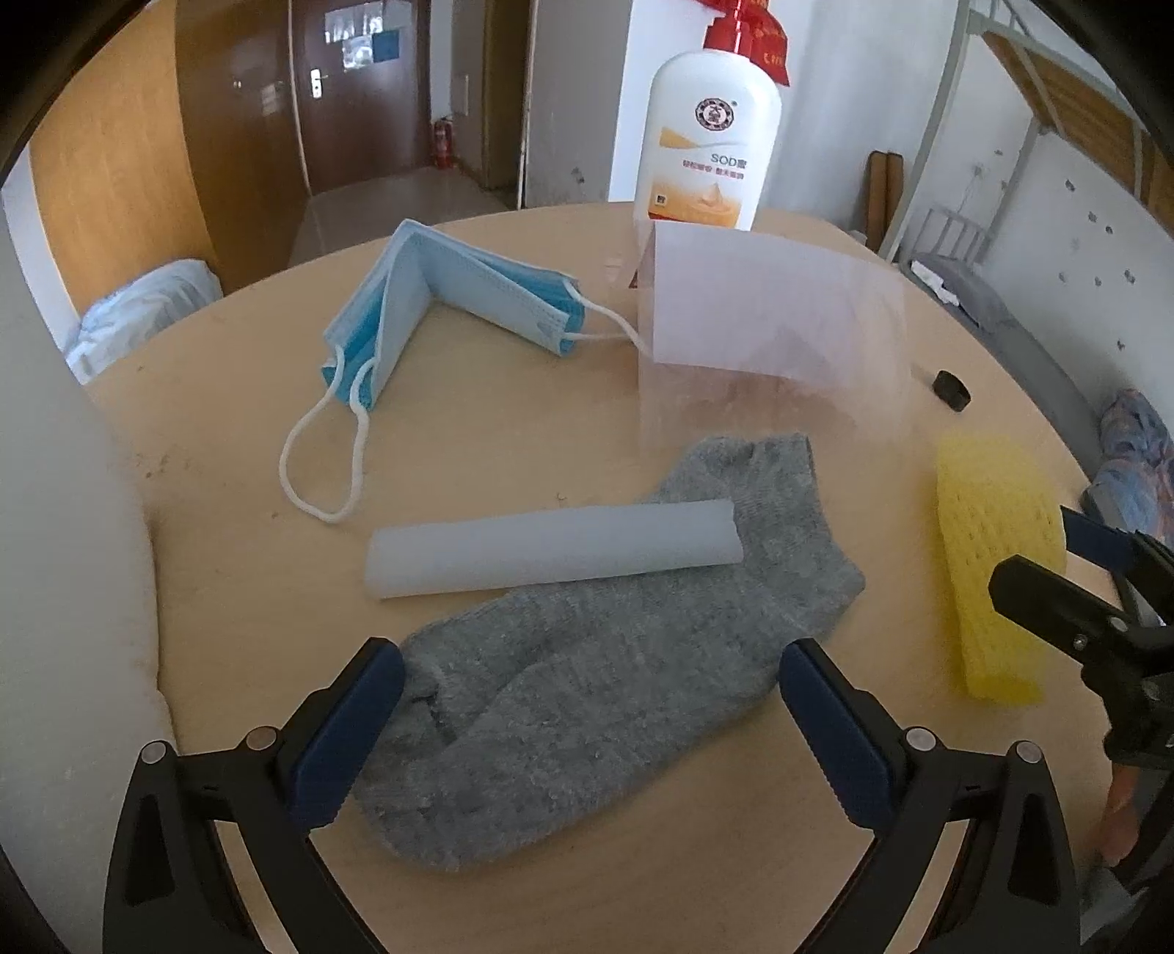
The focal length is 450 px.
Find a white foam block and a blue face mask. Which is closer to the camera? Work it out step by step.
White foam block: at (646, 538), depth ~ 12.6 cm
Blue face mask: at (422, 266), depth ~ 17.7 cm
Depths: 12.6 < 17.7
Closer to the camera: white foam block
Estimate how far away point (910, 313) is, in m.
0.28
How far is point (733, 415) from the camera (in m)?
0.17
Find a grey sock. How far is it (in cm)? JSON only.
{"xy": [544, 704], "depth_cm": 10.4}
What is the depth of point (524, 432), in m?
0.16
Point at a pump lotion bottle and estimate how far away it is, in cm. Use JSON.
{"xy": [698, 187], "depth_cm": 22.0}
